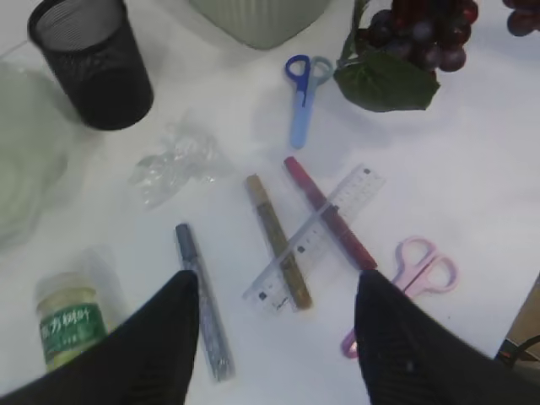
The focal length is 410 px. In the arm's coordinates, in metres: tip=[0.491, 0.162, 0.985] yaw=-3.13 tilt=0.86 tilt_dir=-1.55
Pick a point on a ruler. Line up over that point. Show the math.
Ruler: at (317, 232)
Where the gripper would land: (275, 369)
Gap right in the picture ~ 0.037 m
Gap up in the picture ~ 0.110 m
Picture right, in the arm's axes = (cos(yaw), sin(yaw)) = (cos(-3.13), sin(-3.13)) = (-1.000, -0.012)
Picture up, in the arm's axes = (-sin(yaw), cos(yaw)) = (0.012, -1.000)
Move = gap right * picture right + gap up * picture up = 0.037 * (-1.000, -0.012) + 0.110 * (0.012, -1.000) = (-0.036, -0.110) m
New position = tip + move = (0.491, 0.162) + (-0.036, -0.110) = (0.455, 0.052) m
Distance to move = sqrt((-0.036)**2 + (-0.110)**2) = 0.116 m
Lined up before moving (within 0.02 m)? 0.116 >= 0.02, so no
